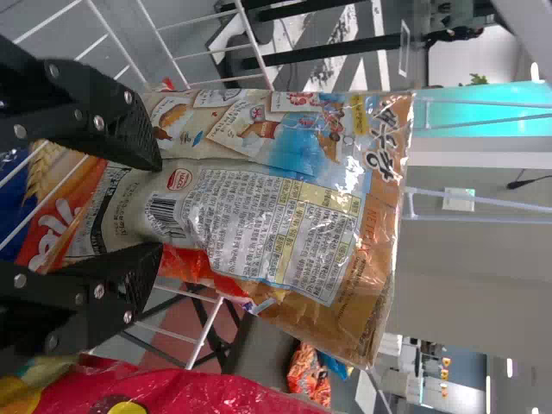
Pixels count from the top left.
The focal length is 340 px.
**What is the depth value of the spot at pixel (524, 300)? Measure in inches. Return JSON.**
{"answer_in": 48.5}

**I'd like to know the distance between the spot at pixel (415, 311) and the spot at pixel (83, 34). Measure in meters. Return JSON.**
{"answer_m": 1.750}

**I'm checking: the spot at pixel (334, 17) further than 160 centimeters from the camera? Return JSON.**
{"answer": true}

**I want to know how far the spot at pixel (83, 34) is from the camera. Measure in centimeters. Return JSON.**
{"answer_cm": 115.9}

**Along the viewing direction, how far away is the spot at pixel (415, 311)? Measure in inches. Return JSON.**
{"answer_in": 62.0}

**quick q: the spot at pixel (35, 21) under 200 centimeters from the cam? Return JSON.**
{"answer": true}

